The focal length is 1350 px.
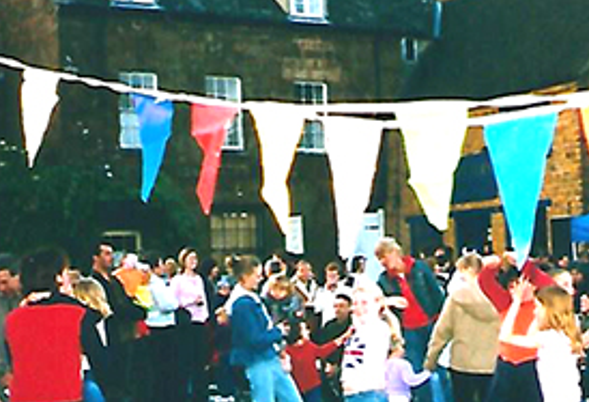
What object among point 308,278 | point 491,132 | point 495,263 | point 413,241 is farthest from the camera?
point 413,241

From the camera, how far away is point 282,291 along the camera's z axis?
12.3m

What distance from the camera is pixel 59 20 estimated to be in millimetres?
31879

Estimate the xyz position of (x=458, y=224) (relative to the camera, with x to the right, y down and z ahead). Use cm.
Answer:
(414, 59, 3390)

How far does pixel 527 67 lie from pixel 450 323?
22781 millimetres

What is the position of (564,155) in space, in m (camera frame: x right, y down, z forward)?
(6.17, -1.04, 30.77)

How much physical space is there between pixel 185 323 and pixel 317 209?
1926 centimetres

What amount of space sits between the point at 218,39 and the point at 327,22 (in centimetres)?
313

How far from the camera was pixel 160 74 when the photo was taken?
109 feet

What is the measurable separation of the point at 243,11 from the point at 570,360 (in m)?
27.3

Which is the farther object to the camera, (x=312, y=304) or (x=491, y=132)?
(x=312, y=304)

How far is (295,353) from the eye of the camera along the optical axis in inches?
510

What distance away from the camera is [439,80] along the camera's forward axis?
3567 cm

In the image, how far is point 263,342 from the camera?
1149 centimetres

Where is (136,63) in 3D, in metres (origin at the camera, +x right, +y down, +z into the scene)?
(-3.80, -3.31, 32.89)

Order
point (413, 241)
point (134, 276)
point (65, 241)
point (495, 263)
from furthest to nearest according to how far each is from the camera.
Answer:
point (413, 241) > point (65, 241) > point (134, 276) > point (495, 263)

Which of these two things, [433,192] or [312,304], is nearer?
[433,192]

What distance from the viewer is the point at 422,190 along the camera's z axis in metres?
7.88

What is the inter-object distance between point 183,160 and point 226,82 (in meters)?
2.42

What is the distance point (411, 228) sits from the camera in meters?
35.0

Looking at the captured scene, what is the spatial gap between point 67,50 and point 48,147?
230 centimetres

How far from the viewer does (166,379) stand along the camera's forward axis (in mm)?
15775
